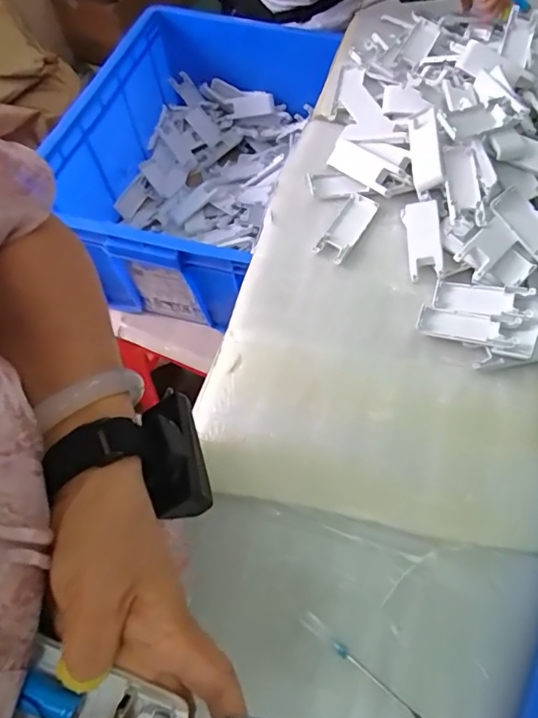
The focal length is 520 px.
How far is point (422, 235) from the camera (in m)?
0.609
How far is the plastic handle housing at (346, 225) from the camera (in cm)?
63.0
